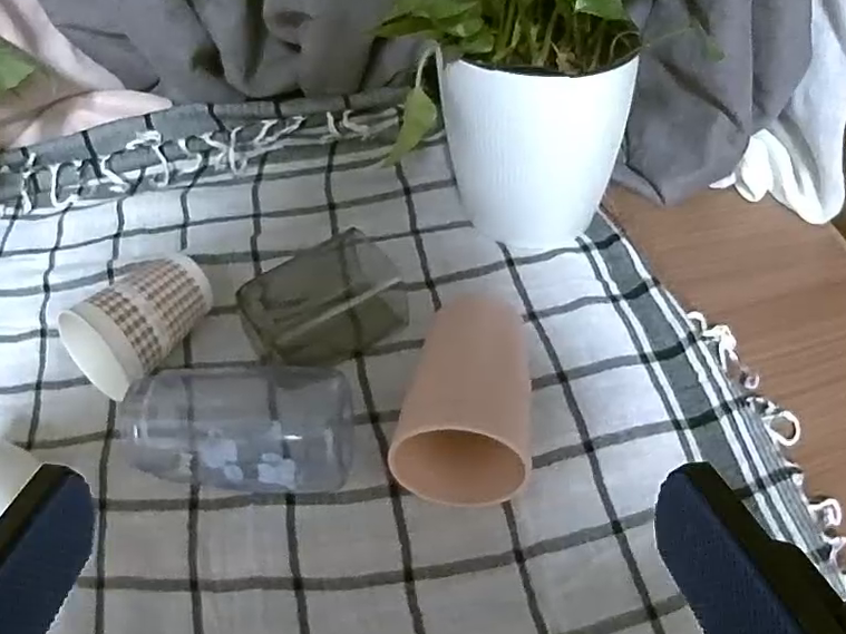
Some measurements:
[request] If someone blew on the patterned paper cup at (118,333) from the side facing away from the middle of the photo, which way would it drift in the image, right or left?
[reply] right
[request] Which is horizontally closer to the image's right edge, the patterned paper cup at (118,333) or the pink cup at (472,389)?
[reply] the pink cup
